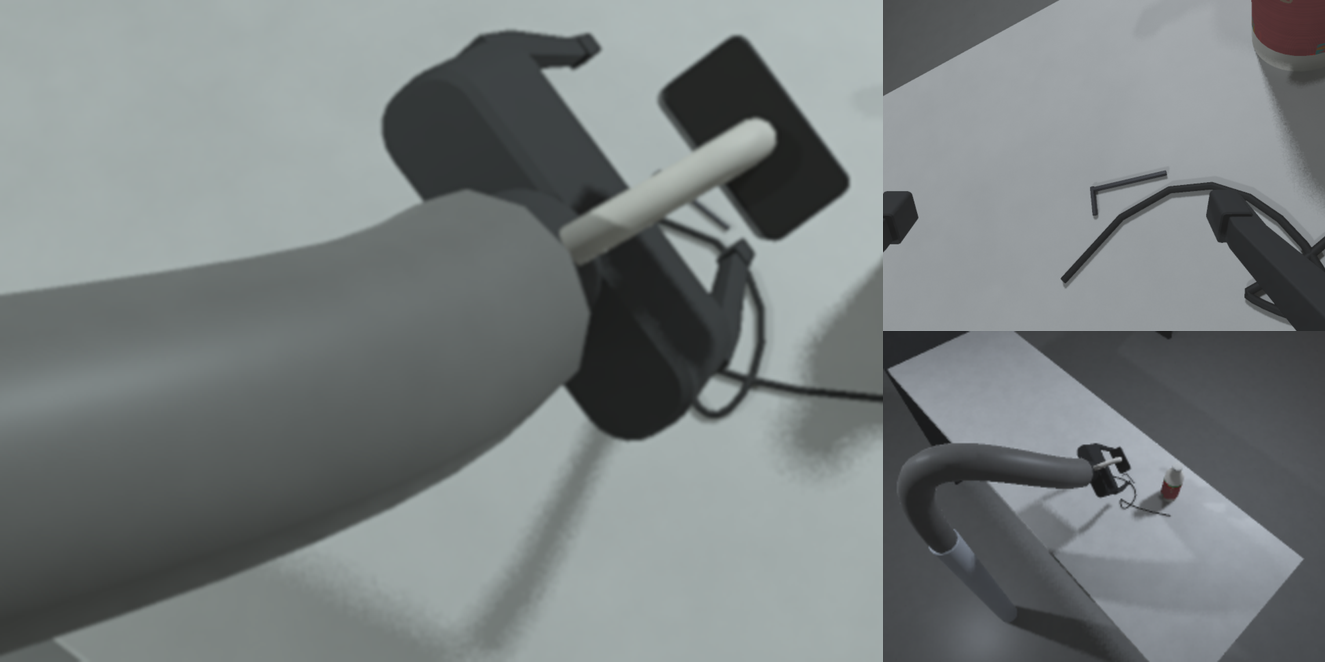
For this image, determine the depth of the hex key @ 1120,184. Tell me briefly. About 23.5 cm from the camera.
Depth to pixel 1109,68, please. Tell me briefly. It's 27.4 cm away.
Which is closest to the camera between pixel 1318,164 and pixel 968,225? Tell me briefly. Going with pixel 1318,164.
If I'm looking through this camera, how far away is pixel 1286,68? Tell me briefly. I'd say 22.6 cm.
Estimate how far the hex key @ 1120,184 lies from pixel 968,225 in the physical scene. Tell me briefly. The distance is about 11.7 cm.
Which has the lower depth value, pixel 955,323 or pixel 887,141? Tell me briefly. Pixel 955,323, it seems.
Please tell me the depth of pixel 1151,215 as seen from the camera. Tell me briefly. About 22.4 cm.
What distance is there between pixel 887,141 and pixel 1109,68? Tell me briefly. That's roughly 21.1 cm.
